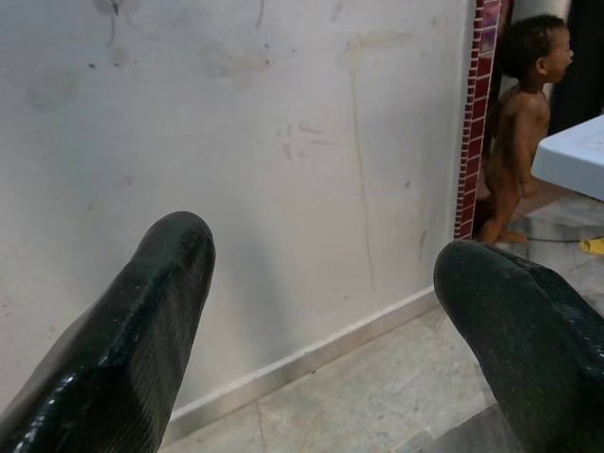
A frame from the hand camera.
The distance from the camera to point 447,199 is 41 inches.
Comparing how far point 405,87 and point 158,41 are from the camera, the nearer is point 158,41.
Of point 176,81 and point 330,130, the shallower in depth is point 176,81.
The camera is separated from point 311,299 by 38 inches.
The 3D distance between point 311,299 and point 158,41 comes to 25 inches.
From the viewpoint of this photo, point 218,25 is 24 inches away.
